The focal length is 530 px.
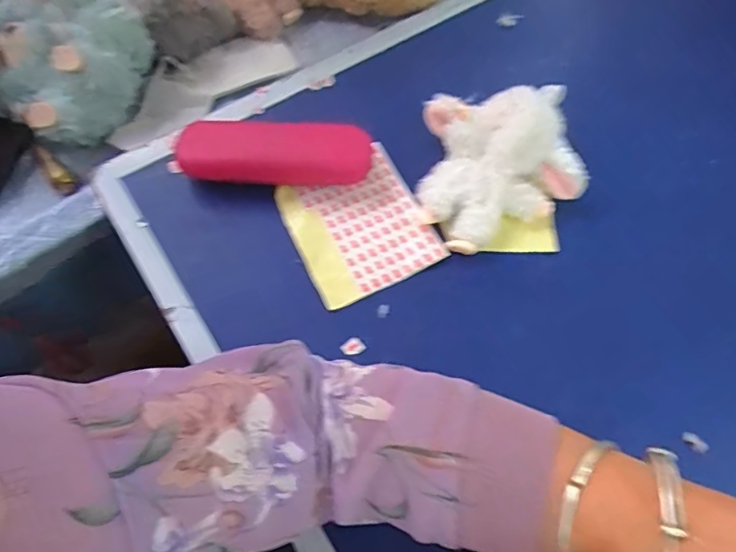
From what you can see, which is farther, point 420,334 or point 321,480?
point 420,334

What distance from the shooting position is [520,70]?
0.488 meters

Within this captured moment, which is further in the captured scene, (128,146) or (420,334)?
(128,146)

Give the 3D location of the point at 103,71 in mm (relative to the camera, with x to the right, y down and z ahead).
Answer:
(-212, -164, 423)

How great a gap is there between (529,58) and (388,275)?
10.31 inches

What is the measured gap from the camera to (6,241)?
1.383 ft

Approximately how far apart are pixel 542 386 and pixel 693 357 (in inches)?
4.52

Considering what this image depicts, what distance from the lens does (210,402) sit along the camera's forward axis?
0.824 ft

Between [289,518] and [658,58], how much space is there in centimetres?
52.0

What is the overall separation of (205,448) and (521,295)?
258 mm

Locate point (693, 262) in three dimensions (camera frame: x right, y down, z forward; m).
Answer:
(0.253, -0.010, 0.410)

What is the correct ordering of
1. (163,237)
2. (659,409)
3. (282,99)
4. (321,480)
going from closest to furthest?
(321,480) → (659,409) → (163,237) → (282,99)

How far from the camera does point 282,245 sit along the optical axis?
407 millimetres

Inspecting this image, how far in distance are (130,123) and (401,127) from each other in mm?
240

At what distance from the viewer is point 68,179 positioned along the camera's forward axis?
1.438 feet

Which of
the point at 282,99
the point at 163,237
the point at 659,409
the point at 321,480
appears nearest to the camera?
the point at 321,480

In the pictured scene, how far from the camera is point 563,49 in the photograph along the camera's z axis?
1.648ft

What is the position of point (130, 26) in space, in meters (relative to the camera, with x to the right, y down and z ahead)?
(-0.196, -0.207, 0.436)

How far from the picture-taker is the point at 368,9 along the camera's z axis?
508mm

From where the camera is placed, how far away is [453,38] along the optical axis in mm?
494

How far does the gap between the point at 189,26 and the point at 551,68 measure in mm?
334

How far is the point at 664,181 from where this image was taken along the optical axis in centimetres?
42.9

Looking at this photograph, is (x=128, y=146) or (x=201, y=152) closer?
(x=201, y=152)
